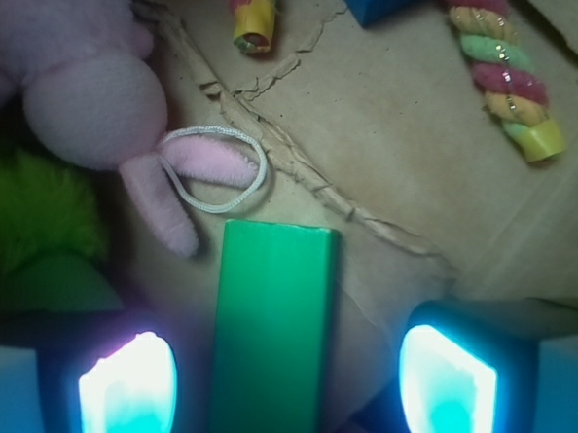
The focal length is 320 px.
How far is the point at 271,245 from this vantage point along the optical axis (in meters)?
0.092

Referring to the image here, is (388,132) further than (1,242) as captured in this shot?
Yes

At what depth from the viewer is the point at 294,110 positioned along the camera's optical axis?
0.379 feet

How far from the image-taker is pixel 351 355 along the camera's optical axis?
0.327 feet

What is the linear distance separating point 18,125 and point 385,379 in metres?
0.135

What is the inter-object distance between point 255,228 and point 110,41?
6.6 cm

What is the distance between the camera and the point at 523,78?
101mm

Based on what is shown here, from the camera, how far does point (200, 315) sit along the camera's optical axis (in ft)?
0.351

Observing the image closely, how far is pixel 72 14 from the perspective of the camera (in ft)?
0.243

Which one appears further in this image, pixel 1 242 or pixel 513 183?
pixel 513 183

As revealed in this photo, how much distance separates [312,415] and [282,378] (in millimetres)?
13

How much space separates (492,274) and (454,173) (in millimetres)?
38

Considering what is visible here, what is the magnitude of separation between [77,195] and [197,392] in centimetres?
7.4

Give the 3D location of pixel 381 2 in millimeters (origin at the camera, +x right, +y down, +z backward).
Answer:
(33, -75, -109)

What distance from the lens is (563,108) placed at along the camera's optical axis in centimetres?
11.3

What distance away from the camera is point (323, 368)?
0.092 metres

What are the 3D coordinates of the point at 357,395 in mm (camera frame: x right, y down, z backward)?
(22, 56, -99)

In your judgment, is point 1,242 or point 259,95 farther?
point 259,95

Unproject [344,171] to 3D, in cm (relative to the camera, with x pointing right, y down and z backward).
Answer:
(2.0, -1.6, -11.4)

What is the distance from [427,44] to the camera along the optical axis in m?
0.120
